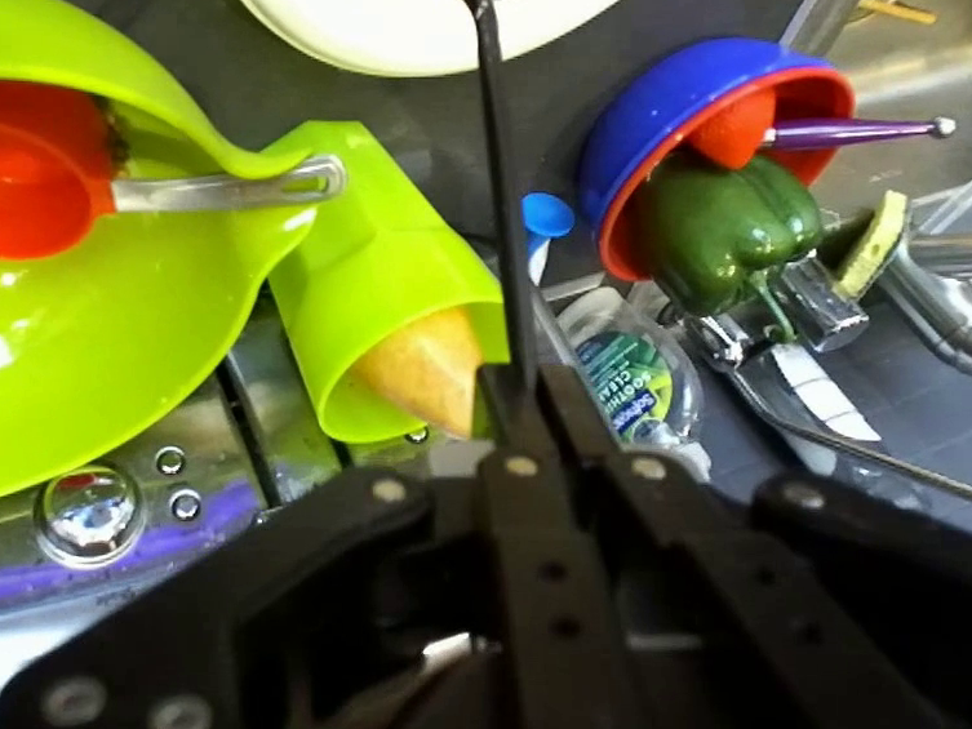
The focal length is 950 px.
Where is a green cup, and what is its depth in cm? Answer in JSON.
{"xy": [382, 267], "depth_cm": 33.1}
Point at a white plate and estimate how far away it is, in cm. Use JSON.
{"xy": [365, 16], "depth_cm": 33.2}
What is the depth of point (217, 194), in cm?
27.9
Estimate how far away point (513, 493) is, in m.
0.12
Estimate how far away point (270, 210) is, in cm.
29.6
